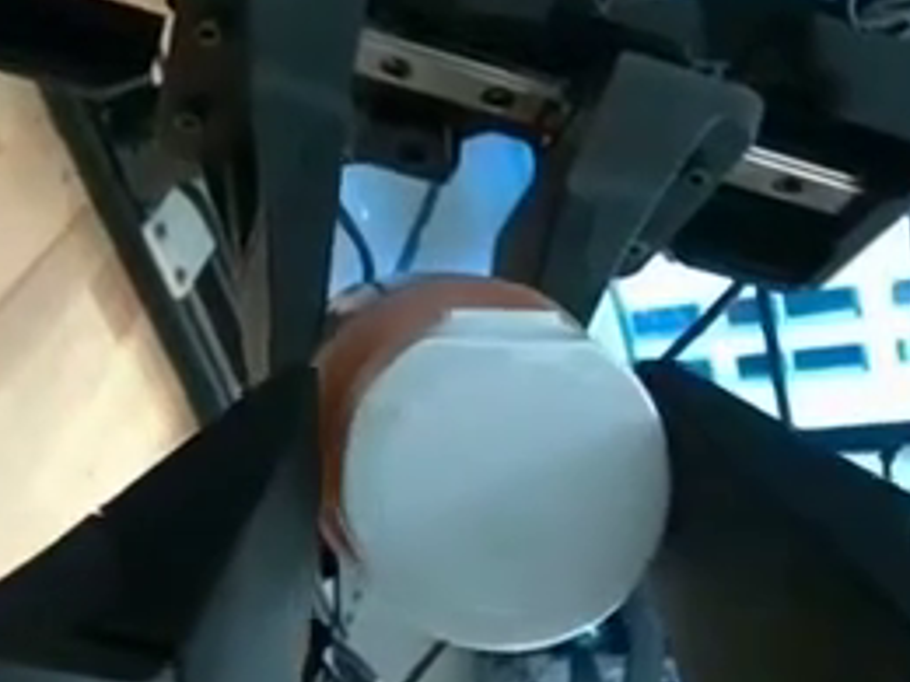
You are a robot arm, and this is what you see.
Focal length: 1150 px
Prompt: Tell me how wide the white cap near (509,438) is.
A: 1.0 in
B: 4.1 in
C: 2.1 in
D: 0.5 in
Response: A

